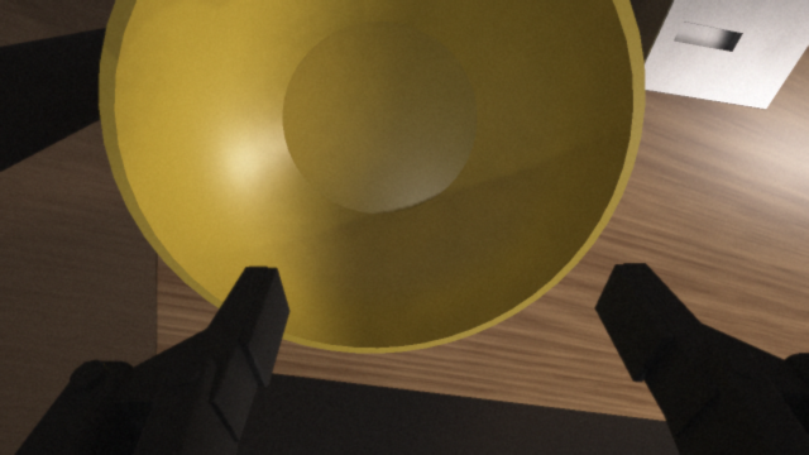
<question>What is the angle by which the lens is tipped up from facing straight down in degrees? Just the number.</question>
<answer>34</answer>
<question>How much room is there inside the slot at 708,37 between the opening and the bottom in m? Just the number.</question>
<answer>0.003</answer>
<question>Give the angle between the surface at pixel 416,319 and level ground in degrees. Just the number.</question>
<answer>78</answer>
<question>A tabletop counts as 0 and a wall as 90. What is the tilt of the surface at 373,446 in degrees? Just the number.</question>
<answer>90</answer>
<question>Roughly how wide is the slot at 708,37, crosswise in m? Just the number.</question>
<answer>0.007</answer>
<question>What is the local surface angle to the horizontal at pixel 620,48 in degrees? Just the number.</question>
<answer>87</answer>
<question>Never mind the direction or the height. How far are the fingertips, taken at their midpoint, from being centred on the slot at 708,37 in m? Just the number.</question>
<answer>0.130</answer>
